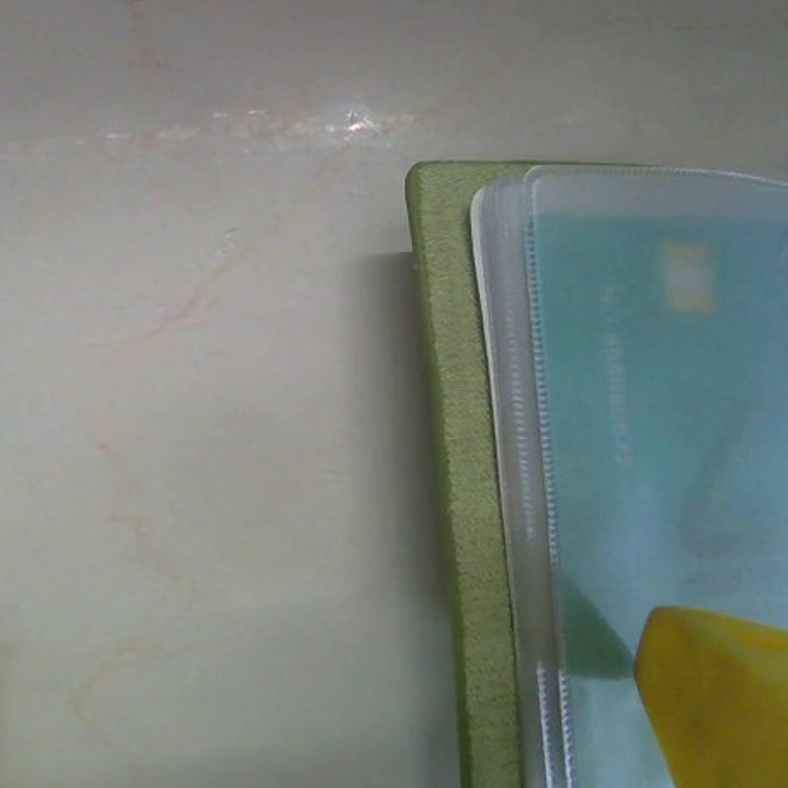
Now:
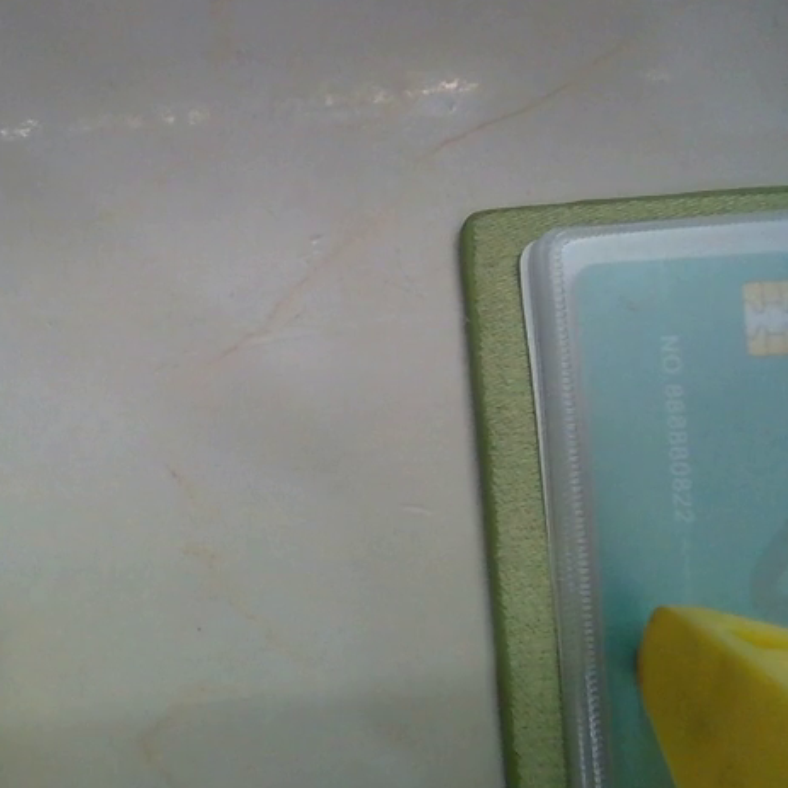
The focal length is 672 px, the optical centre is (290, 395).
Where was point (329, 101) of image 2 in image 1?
[242, 110]
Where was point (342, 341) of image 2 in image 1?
[257, 324]
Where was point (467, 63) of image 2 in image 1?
[365, 79]
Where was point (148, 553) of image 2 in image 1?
[79, 521]
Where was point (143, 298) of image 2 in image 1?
[72, 286]
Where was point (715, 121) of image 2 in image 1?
[579, 134]
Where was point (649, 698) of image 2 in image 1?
on the gripper
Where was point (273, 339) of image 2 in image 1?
[193, 322]
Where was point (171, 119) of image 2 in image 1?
[97, 124]
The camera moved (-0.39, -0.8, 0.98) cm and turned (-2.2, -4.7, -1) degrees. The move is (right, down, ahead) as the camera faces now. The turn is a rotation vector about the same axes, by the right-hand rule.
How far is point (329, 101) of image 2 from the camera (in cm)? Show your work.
In image 1: (242, 110)
Lens distortion: small
Without the rotation = (242, 110) rotated by (2.2, 4.7, 1) degrees = (302, 79)
Shift in x = 302 − 329 = -27 px
Pixels from centre = 302 − 290 = 12 px
Depth = (focal length × move right − pixels from centre × move ahead) ÷ shift = (672 × (-0.39) − 12 × 0.98) ÷ (-27) = (-262.08 − 11.76) ÷ (-27) = -273.84 ÷ (-27) = 10.1 cm
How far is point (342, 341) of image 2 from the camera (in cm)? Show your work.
In image 1: (257, 324)
Lens distortion: small
Without the rotation = (257, 324) rotated by (2.2, 4.7, 1) degrees = (314, 298)
Shift in y = 298 − 341 = -43 px
Pixels from centre = 298 − 395 = -97 px
Depth = (focal length × move down − pixels from centre × move ahead) ÷ shift = (672 × (-0.8) − (-97) × 0.98) ÷ (-43) = (-537.6 − (-95.06)) ÷ (-43) = -442.54 ÷ (-43) = 10.3 cm
